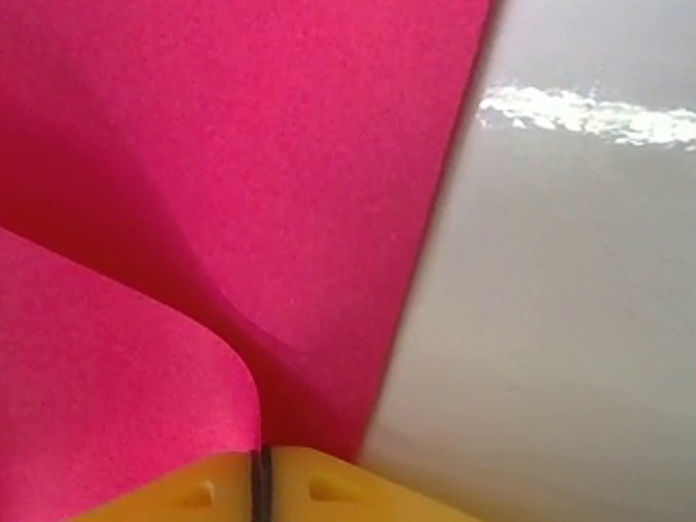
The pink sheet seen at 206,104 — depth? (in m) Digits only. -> 0.095
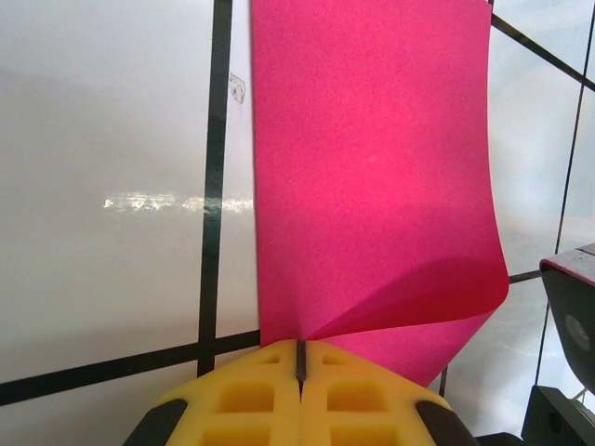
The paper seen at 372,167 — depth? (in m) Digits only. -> 0.103
